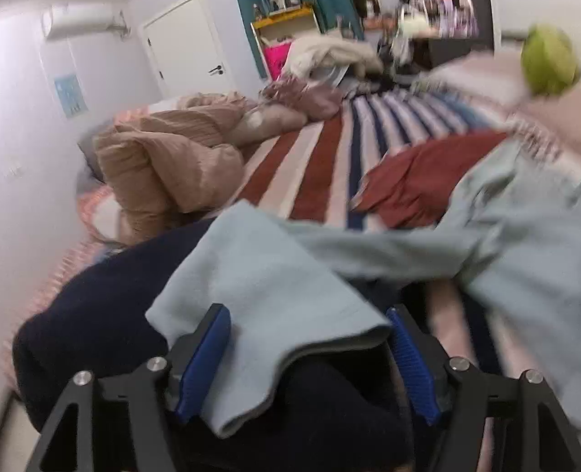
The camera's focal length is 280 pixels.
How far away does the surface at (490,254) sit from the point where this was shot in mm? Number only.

276

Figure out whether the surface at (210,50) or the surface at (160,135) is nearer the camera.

surface at (160,135)

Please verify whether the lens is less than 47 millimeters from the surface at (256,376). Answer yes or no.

no

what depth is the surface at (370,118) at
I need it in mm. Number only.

909

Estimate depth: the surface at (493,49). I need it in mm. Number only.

968

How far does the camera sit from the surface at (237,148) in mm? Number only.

990

